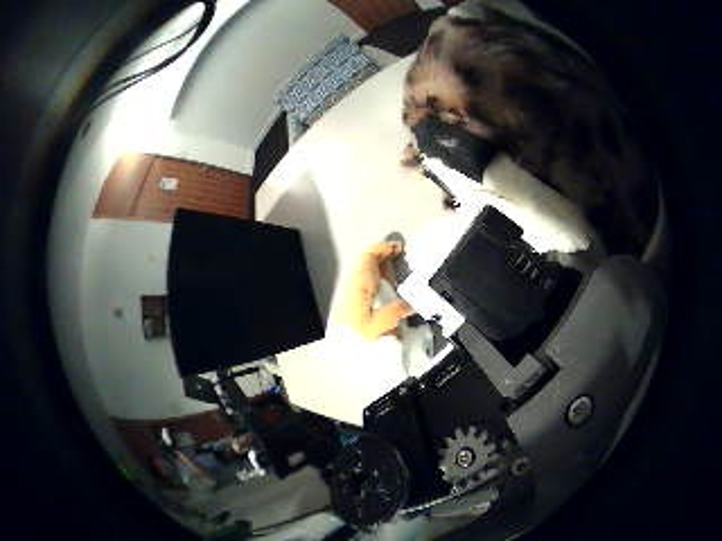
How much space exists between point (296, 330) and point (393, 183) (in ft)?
1.053

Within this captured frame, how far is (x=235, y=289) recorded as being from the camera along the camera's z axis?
244 millimetres

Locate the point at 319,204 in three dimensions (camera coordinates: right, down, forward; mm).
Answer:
(-89, -144, 378)

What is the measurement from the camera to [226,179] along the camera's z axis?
2425 millimetres

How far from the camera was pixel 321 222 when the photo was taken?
371mm

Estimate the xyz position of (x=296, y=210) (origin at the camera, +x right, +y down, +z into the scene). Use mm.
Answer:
(-164, -149, 432)

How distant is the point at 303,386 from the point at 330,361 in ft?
0.548

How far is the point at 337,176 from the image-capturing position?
349mm

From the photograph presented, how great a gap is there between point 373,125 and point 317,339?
18.54 inches

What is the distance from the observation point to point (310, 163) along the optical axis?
41.2cm

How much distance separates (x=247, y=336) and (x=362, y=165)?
374mm

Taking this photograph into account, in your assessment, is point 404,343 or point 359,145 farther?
point 359,145

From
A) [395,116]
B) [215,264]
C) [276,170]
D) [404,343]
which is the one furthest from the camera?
[276,170]

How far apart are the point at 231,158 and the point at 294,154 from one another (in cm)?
362.1

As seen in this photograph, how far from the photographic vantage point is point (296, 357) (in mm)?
414

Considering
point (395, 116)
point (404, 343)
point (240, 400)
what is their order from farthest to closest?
1. point (240, 400)
2. point (395, 116)
3. point (404, 343)

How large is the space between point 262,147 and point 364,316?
13.631 ft

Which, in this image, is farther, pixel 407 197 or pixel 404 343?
pixel 407 197

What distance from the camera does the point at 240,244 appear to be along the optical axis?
0.909 feet

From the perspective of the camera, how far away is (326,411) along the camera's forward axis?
34.8 cm

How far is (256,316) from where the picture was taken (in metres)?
0.256

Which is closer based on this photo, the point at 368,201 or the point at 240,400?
the point at 368,201

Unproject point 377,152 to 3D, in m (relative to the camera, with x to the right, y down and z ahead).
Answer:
(0.039, -0.219, 0.288)
